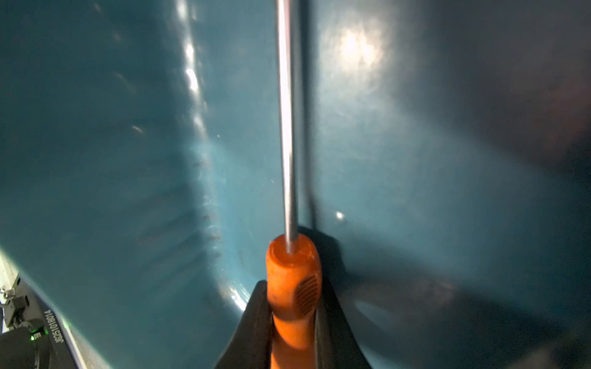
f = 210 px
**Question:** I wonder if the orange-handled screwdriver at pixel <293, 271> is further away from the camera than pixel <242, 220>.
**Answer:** No

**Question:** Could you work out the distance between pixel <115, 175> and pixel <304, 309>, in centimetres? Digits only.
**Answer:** 8.2

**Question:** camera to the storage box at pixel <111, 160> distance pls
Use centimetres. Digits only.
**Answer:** 7.3

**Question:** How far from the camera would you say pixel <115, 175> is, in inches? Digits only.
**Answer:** 2.9

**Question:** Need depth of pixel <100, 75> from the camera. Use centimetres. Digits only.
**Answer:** 6.0

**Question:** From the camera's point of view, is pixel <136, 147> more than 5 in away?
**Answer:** No

